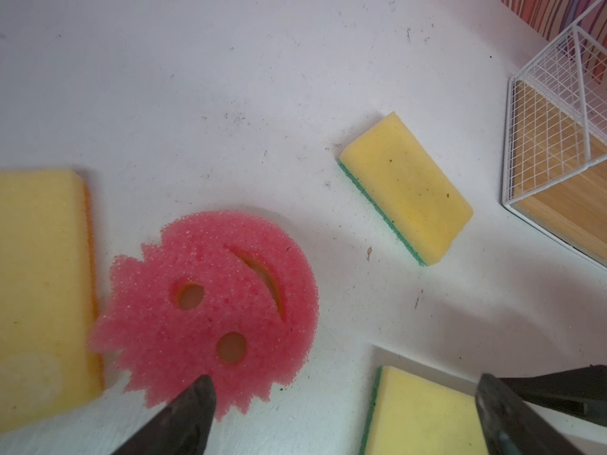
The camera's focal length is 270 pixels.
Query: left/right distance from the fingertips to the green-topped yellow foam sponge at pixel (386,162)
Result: Around 3.6cm right.
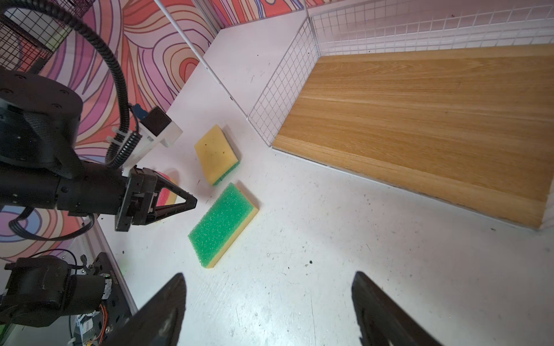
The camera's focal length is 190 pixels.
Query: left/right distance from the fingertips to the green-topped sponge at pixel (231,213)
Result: Around 6.0cm left.
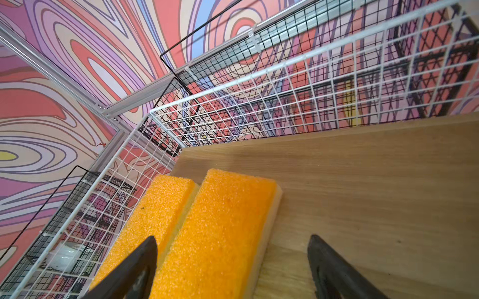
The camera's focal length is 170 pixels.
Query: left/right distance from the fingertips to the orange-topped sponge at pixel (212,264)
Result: Around 1.4cm left.
